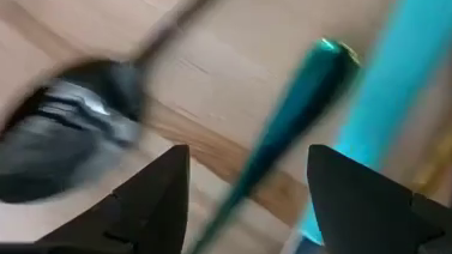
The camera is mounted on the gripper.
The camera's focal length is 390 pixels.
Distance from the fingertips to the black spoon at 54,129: 3.0 in.
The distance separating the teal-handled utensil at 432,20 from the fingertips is 2.7 in.
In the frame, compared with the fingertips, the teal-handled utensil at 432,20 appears higher.
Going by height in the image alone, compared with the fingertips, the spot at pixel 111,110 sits higher.
